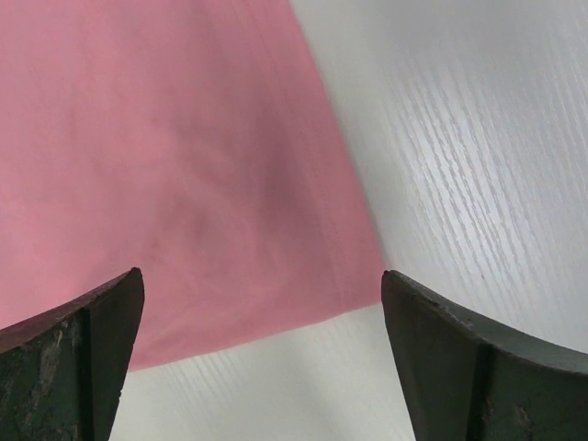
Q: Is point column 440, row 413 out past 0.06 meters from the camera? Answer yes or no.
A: yes
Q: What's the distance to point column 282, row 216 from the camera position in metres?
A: 0.190
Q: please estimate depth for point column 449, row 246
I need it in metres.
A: 0.184
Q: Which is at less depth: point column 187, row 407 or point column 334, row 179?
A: point column 334, row 179
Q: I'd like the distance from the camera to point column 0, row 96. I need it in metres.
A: 0.197
